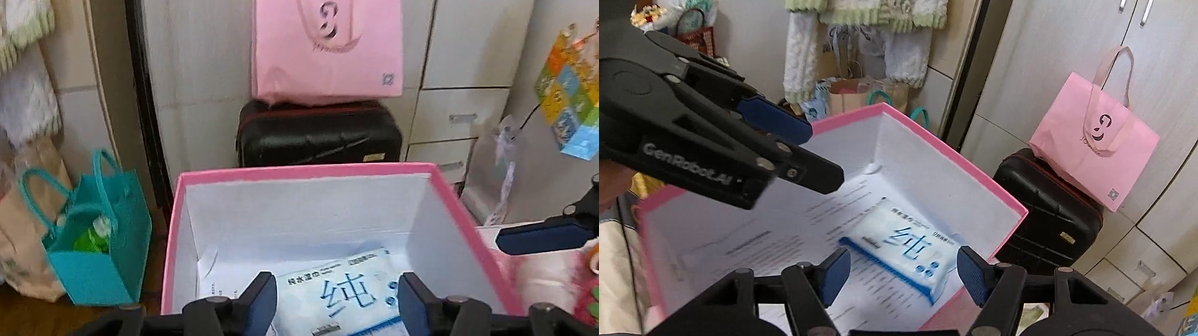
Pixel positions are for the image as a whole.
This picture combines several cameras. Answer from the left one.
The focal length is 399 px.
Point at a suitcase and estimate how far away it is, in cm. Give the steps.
Pixel: (320, 135)
Edges: (237, 134), (401, 134)
Span in pixels = 401 - 237 = 164 px
True span ~ 35.7 cm
Distance from the camera = focal length * true span / span in pixels = 399 * 35.7 / 164 = 86.9 cm
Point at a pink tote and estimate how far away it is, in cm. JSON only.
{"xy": [329, 42], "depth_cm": 78.5}
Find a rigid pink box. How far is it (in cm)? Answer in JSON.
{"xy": [303, 171], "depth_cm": 29.9}
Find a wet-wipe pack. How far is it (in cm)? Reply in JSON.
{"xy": [337, 305], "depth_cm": 31.2}
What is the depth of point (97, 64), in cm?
86.4
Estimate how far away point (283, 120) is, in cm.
82.6
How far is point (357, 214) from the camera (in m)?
0.333
